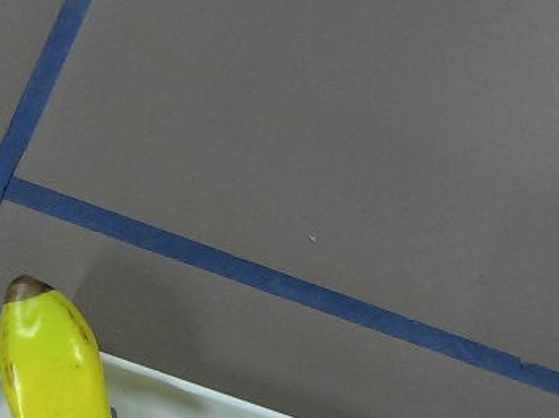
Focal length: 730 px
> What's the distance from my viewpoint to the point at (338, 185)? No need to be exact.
32 cm
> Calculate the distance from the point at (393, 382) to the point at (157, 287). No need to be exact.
11 cm
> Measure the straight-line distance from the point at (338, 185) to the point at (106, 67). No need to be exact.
11 cm
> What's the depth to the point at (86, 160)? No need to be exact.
30 cm
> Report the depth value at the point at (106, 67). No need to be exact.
31 cm
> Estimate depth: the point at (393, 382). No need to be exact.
31 cm
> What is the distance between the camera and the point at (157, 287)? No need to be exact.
30 cm
